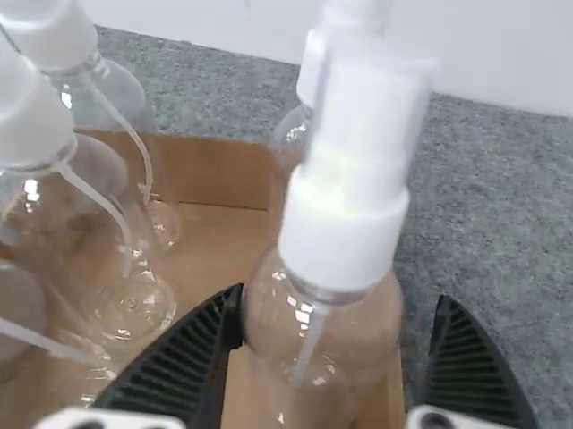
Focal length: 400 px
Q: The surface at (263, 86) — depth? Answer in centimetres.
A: ~31.1 cm
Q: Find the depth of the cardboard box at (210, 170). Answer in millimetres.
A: ~210 mm
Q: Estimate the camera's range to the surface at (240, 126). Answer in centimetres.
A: ~28.0 cm
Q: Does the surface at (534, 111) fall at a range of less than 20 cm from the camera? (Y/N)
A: N
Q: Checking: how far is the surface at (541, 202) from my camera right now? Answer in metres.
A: ~0.250 m
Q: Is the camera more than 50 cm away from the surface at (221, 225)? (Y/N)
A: N
